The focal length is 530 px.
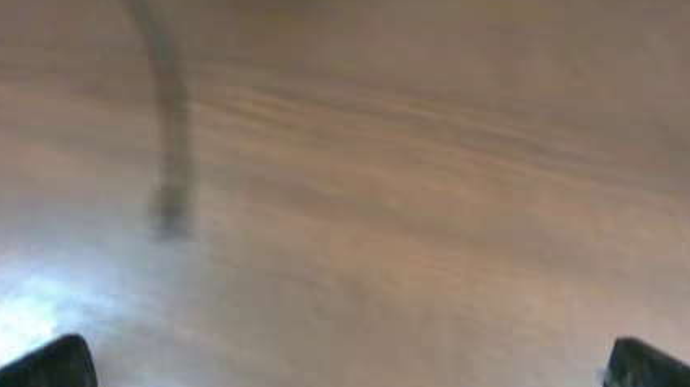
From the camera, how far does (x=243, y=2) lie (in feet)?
1.370

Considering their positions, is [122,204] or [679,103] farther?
[122,204]

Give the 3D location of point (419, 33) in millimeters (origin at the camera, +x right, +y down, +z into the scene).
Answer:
(53, -115, 372)

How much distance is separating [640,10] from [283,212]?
27.6 centimetres

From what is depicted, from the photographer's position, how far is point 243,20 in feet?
1.365

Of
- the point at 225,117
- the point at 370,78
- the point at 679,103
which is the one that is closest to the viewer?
the point at 679,103

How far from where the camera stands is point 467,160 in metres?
0.354

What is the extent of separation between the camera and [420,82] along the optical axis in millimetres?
369

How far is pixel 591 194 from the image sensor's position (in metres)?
0.329

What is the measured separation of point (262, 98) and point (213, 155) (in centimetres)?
5.9

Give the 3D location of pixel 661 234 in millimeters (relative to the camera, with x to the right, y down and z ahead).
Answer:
(191, 25, 316)

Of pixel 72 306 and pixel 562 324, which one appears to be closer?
pixel 562 324

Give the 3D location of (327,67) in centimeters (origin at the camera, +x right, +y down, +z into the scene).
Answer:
(-1.2, -9.4, 39.1)

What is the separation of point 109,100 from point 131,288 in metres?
0.160

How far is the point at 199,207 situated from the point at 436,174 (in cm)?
18.5

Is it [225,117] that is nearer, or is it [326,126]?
[326,126]

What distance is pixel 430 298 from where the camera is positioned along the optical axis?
1.162 ft

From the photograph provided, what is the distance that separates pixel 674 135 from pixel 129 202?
0.397 meters

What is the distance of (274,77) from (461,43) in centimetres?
14.2

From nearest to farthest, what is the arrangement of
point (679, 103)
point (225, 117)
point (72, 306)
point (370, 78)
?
point (679, 103) < point (370, 78) < point (225, 117) < point (72, 306)

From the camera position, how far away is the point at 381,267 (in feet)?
1.201

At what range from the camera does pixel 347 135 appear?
0.382m

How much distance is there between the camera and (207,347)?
0.401m
